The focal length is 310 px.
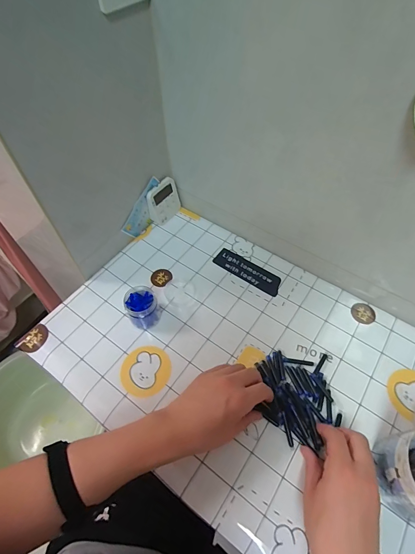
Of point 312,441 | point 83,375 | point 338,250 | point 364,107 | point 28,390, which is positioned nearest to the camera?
point 364,107

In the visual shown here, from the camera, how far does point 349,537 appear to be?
0.299m

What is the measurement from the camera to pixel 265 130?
1.542ft

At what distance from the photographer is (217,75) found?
45.6 centimetres

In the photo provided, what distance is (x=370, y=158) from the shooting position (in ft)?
1.246

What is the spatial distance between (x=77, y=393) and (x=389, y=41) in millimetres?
578

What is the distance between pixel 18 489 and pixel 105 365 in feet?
0.635

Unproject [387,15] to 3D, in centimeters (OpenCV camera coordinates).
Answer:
(17.3, -25.0, 29.3)

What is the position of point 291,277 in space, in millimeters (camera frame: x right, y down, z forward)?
(159, 0, 581)

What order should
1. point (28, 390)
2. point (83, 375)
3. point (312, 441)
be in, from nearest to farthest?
point (312, 441) → point (83, 375) → point (28, 390)

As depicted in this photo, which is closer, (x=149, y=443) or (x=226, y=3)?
(x=149, y=443)

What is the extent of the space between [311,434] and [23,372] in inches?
40.85

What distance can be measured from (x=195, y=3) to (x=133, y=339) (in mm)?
480

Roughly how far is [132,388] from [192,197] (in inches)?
15.80

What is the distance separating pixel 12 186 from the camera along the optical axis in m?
0.880

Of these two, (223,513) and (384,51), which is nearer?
(384,51)

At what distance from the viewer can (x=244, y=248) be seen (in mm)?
623

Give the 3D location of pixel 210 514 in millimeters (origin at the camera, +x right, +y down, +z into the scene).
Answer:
(4, 298, 383)

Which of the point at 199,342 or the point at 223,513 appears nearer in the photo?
the point at 223,513

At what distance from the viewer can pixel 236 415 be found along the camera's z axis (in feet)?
1.208

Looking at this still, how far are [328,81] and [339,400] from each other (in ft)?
1.409

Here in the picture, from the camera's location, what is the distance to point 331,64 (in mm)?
354

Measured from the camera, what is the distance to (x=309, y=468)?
386 millimetres
